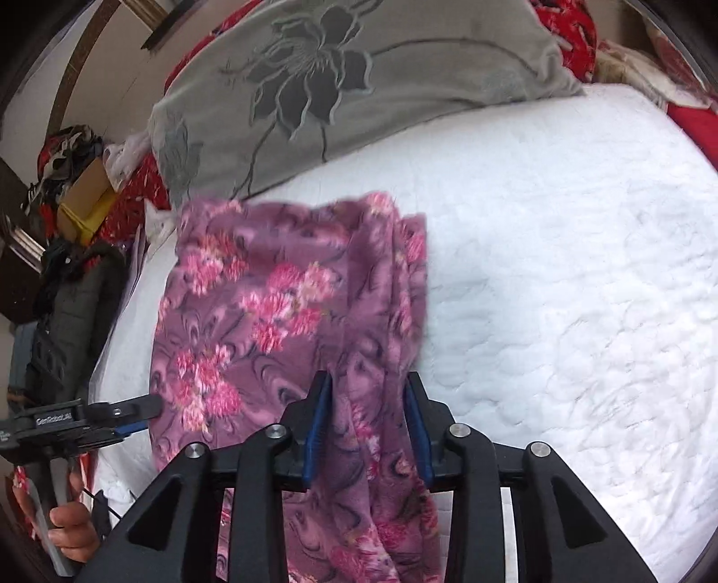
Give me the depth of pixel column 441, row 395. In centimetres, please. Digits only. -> 13.3
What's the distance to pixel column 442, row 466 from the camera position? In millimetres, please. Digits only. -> 65
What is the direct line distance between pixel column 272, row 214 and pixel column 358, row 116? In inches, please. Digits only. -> 6.4
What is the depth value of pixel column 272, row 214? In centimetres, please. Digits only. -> 18.7
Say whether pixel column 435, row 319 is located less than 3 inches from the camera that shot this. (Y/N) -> N.
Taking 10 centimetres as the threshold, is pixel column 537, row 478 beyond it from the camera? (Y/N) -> N.
